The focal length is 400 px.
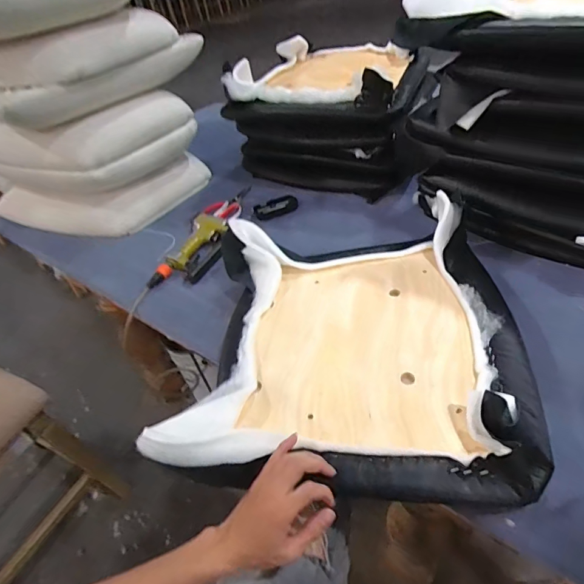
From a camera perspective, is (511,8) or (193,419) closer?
(193,419)

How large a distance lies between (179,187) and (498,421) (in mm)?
1002

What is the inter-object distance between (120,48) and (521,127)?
2.990 feet

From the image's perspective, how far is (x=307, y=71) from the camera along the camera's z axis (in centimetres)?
114.3

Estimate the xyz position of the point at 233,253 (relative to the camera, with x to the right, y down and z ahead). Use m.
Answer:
(-0.117, -0.077, 0.807)

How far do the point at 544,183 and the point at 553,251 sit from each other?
4.87 inches

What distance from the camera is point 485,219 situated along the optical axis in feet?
2.592

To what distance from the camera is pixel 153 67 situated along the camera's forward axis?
1070 millimetres

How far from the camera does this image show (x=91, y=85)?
96.2 cm

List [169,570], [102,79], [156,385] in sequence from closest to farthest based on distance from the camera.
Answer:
[169,570]
[102,79]
[156,385]

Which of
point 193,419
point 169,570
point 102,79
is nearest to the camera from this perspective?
point 169,570

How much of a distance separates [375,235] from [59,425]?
1466mm

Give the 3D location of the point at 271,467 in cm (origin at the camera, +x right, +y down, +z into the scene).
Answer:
(-2.4, 20.9, 48.5)

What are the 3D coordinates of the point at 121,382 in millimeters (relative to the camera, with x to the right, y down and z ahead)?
(-691, 368, 1653)

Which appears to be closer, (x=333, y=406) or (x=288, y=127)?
(x=333, y=406)

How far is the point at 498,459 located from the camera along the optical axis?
441 millimetres

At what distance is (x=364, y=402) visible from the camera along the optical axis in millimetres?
542

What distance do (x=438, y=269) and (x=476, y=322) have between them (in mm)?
136

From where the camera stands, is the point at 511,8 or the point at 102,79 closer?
the point at 511,8

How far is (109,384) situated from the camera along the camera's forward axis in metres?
1.685

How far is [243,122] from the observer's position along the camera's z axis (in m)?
1.109

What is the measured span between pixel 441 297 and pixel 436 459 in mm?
261

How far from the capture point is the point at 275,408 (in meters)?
0.571
